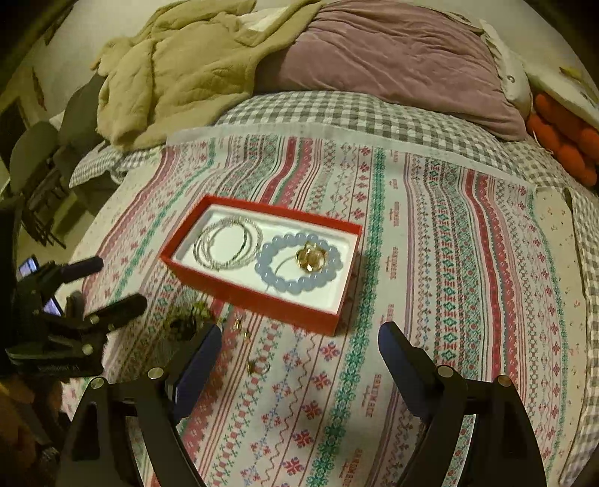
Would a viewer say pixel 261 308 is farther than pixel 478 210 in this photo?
No

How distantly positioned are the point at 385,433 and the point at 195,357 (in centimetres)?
17.0

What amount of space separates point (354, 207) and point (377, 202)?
3.2cm

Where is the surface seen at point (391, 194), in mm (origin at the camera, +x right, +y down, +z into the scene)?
(124, -93, 286)

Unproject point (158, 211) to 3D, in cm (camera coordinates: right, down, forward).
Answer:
(-22.9, -8.4, 31.6)

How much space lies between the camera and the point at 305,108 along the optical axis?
0.39 metres

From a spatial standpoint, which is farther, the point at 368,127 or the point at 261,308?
the point at 368,127

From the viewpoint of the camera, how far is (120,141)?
1.460 feet

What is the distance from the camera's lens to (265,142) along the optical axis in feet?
1.19

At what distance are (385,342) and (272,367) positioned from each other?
0.412ft

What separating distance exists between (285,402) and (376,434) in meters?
0.09

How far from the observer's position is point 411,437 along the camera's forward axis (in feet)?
0.46

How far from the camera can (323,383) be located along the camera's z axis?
0.18 metres

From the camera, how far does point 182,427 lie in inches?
6.20

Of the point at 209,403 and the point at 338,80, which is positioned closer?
the point at 209,403

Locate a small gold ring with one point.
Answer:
[258, 366]

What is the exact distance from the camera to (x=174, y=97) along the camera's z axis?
45.5 cm

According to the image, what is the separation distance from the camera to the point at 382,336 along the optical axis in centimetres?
10.7
